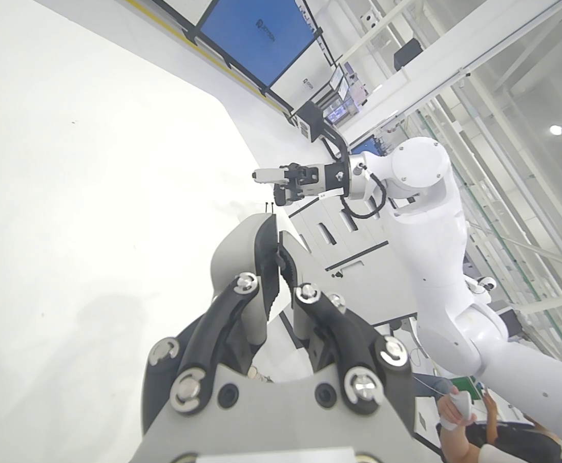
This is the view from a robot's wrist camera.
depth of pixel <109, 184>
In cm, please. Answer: 28.1 centimeters.
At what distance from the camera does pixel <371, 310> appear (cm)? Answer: 110.1 centimeters.
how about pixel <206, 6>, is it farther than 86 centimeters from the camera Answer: Yes.
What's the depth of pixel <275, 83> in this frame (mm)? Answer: 3036 millimeters.
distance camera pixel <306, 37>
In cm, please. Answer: 258.1 centimeters.
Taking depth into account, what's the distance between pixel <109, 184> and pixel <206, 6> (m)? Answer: 2.397 meters.
